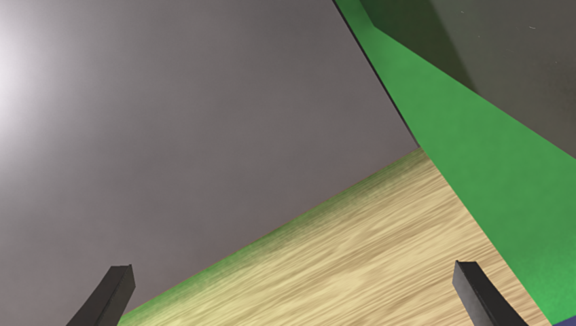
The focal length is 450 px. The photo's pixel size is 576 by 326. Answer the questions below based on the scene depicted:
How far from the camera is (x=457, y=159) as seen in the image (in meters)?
1.005

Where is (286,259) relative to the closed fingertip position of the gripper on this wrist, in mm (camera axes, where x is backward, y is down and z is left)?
(-408, 84, 4)

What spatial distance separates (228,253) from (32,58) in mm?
213

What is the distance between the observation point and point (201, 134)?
1.124ft

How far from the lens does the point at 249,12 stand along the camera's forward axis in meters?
0.307

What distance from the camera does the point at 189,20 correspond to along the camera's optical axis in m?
0.310

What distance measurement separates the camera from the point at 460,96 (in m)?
0.949

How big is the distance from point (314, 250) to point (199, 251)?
0.587 feet

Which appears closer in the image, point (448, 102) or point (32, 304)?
point (32, 304)

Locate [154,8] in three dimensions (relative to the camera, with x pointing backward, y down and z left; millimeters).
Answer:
(-307, -107, 92)

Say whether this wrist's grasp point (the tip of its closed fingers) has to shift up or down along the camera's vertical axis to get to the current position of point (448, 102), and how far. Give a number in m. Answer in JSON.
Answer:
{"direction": "up", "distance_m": 0.162}

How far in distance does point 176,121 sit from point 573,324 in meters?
1.235

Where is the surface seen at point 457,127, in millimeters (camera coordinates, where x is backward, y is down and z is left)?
(-976, -78, -371)

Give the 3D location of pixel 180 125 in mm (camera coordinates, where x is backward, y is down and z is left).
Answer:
(-340, -28, 82)

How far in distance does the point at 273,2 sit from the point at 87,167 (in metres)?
0.194

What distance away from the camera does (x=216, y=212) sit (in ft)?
1.210

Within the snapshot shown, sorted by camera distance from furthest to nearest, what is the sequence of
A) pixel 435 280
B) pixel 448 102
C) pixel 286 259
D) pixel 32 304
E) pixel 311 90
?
pixel 448 102 > pixel 286 259 > pixel 32 304 > pixel 435 280 > pixel 311 90

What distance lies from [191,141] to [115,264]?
13.9 cm

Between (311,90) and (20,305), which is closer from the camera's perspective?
(311,90)

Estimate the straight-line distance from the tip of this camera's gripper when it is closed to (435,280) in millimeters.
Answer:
275

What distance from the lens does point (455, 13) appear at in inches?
12.25

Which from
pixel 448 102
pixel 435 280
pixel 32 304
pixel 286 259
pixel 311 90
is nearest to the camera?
pixel 311 90

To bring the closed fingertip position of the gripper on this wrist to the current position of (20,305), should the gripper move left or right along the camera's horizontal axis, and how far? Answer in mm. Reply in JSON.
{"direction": "left", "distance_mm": 247}

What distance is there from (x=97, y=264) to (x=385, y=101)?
28.1cm

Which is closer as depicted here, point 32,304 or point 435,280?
point 435,280

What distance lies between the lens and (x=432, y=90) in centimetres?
94.5

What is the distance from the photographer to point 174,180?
35.8 centimetres
